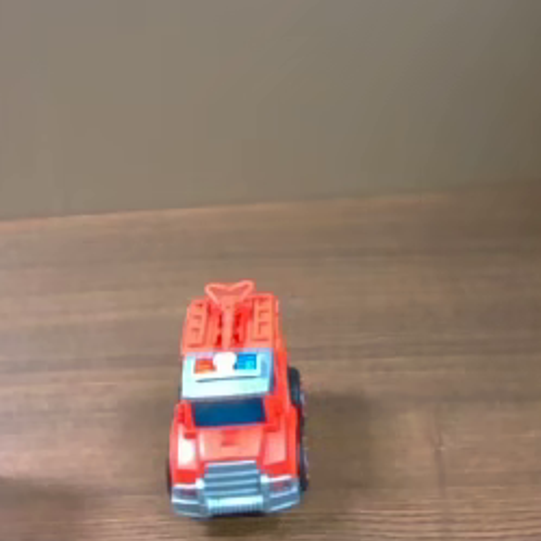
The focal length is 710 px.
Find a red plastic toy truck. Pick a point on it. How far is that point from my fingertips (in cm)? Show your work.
Where the fingertips would meet: pixel (318, 473), depth ≈ 9.5 cm
Red plastic toy truck: pixel (235, 463), depth ≈ 29.8 cm
Forward = object depth − fingertip depth = 29.8 − 9.5 = 20.3 cm
Right of the fingertips ≈ -3.5 cm
Down from the fingertips ≈ 7.1 cm
Straight-line distance = √(forward² + right² + down²) = √(20.3² + (-3.5)² + 7.1²) = 21.8 cm
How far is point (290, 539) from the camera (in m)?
0.307
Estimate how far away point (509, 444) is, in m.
0.350
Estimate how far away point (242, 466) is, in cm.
29.8
